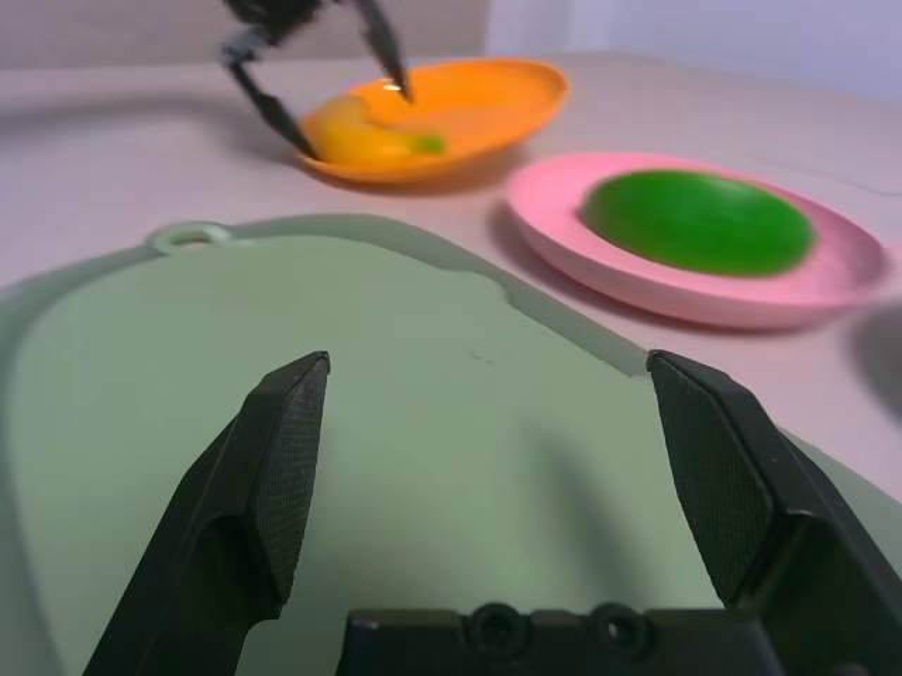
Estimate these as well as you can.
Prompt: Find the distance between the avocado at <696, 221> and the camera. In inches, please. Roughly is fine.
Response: Around 11 in

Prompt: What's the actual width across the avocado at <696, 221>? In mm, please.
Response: Around 50 mm

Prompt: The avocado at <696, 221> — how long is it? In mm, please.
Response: Around 116 mm

